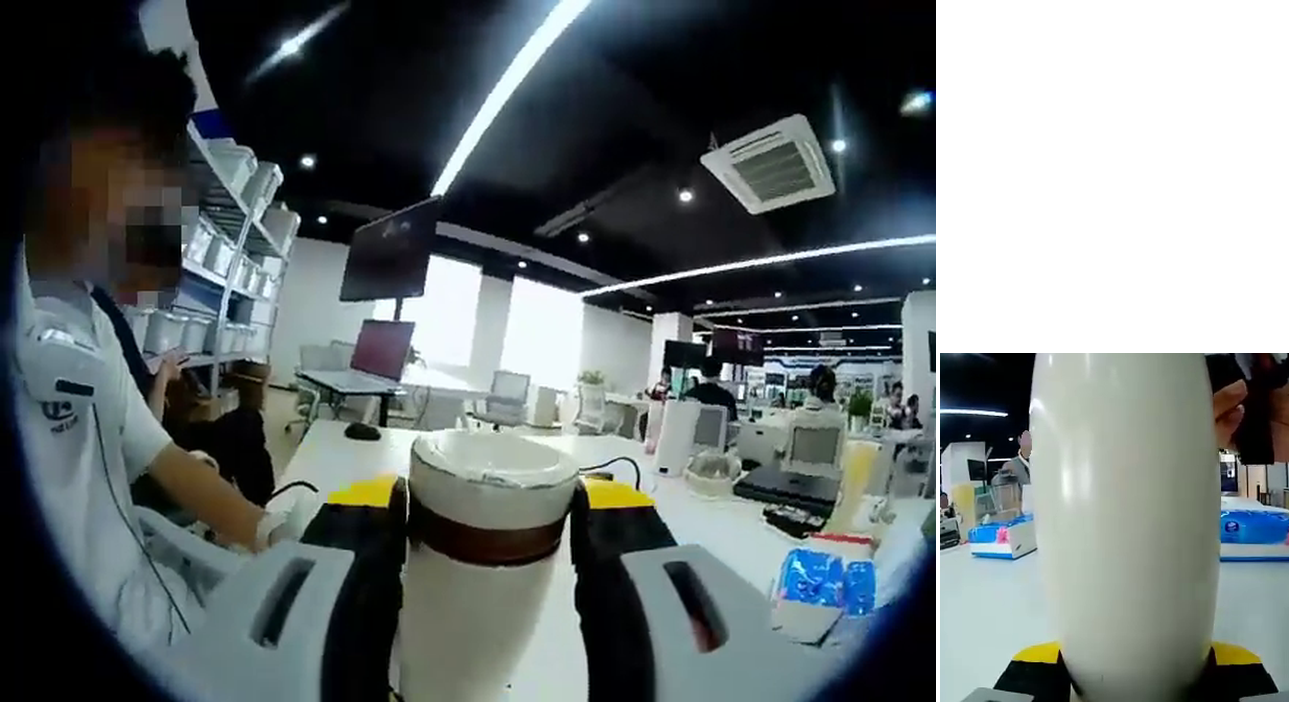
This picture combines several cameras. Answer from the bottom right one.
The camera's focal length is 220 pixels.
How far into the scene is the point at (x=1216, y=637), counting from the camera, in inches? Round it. 5 in
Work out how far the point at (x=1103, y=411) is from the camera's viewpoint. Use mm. 55 mm
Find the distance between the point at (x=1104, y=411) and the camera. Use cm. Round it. 6 cm
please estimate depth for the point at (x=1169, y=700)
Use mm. 67 mm
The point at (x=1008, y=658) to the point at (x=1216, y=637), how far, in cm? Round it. 15 cm
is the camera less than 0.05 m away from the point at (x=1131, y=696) nope
